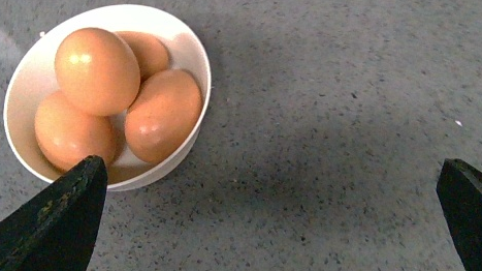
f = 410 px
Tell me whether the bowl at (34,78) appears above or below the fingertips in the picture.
above

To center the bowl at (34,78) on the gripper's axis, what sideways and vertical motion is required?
left 127 mm; down 55 mm

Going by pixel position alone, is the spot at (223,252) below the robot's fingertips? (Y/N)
Y

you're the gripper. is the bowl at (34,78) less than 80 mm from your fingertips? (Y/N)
N

